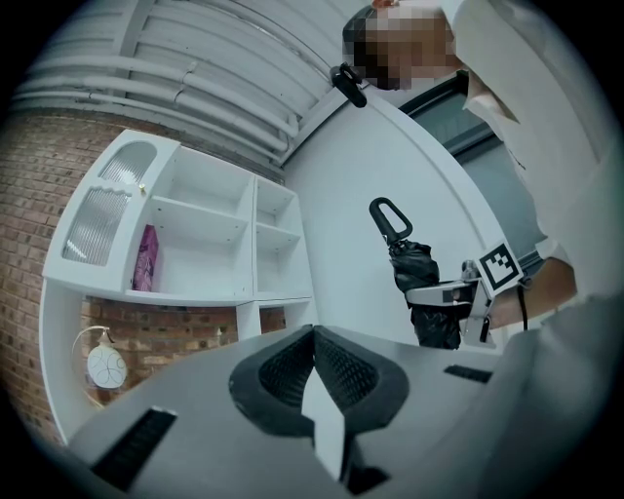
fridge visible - No.
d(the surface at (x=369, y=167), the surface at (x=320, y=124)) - 827 millimetres.
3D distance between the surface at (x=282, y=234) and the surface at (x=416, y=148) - 848 millimetres.
